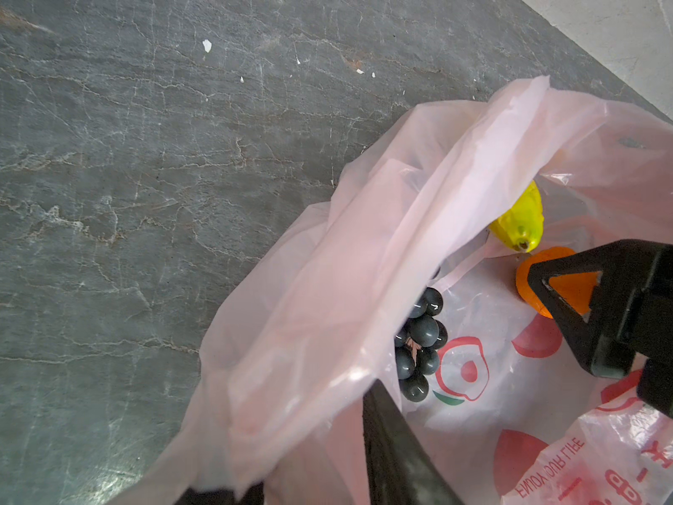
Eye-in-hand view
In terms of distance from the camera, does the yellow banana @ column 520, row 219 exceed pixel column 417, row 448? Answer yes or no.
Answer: yes
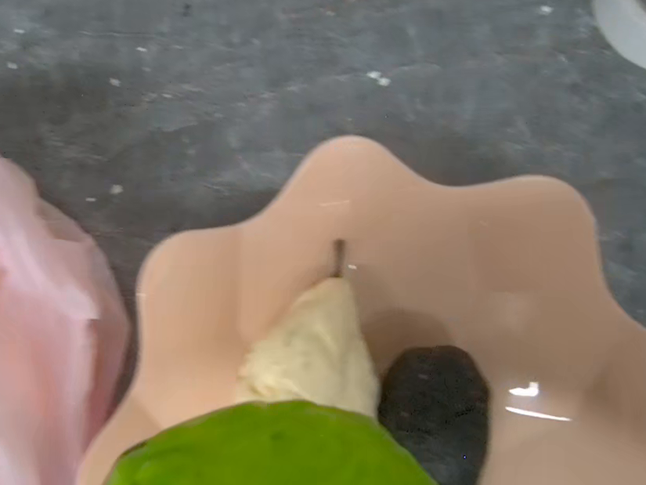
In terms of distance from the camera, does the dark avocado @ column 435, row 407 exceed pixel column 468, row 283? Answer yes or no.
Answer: no
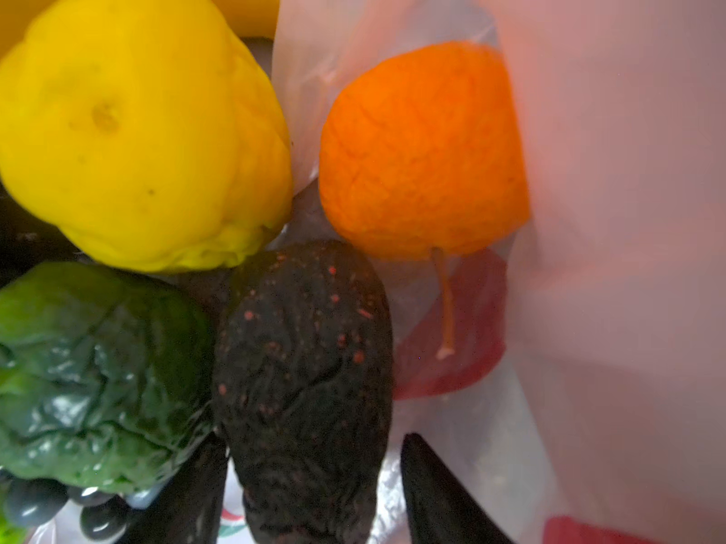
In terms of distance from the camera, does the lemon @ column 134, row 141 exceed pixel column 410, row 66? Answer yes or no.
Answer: no
